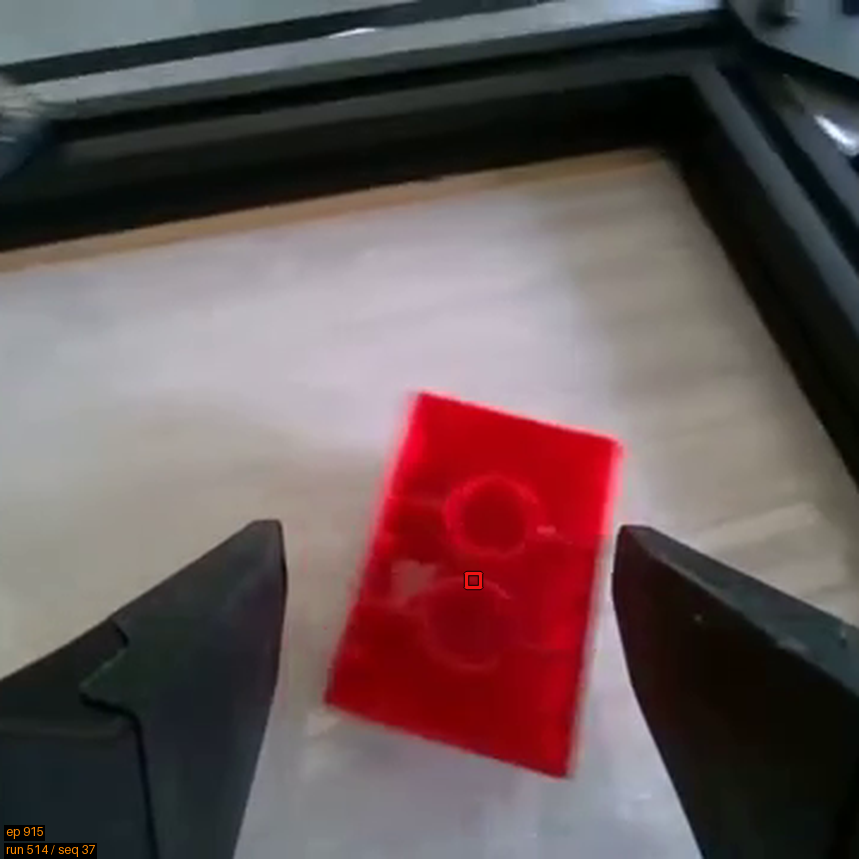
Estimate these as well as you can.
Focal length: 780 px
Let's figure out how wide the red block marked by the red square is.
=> 3.4 cm
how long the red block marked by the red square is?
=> 5.2 cm
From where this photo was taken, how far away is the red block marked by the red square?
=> 11.5 cm
